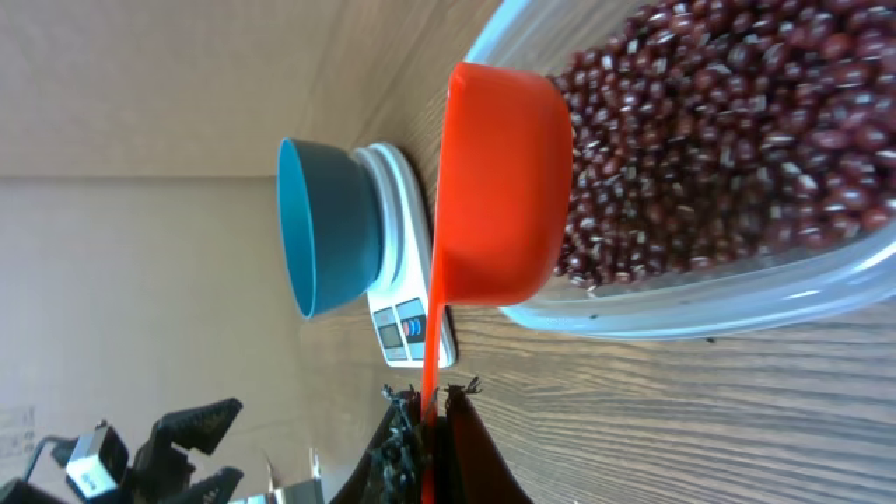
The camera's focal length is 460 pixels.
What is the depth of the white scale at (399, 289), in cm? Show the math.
Real span: about 21.2 cm
Edges: (388, 145), (408, 366)
Span in pixels = sqrt((408 - 388)^2 + (366 - 145)^2) = 222 px
Distance from the camera = focal length * real span / span in pixels = 460 * 21.2 / 222 = 43.9 cm
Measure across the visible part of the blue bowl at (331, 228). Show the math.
Real span: about 13.8 cm
Edges: (322, 145), (338, 305)
Span in pixels = sqrt((338 - 322)^2 + (305 - 145)^2) = 161 px
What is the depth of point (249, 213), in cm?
114.0
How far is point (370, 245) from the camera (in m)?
0.38
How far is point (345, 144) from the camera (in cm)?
61.3
